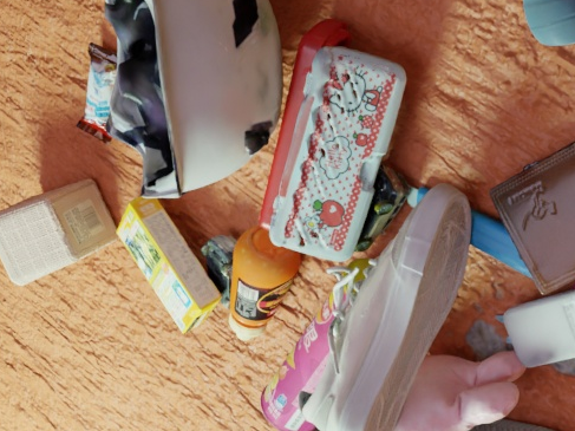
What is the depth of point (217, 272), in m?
1.120
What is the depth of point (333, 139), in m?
0.916
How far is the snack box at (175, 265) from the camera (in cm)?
116.3
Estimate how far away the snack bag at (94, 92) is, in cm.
115.5
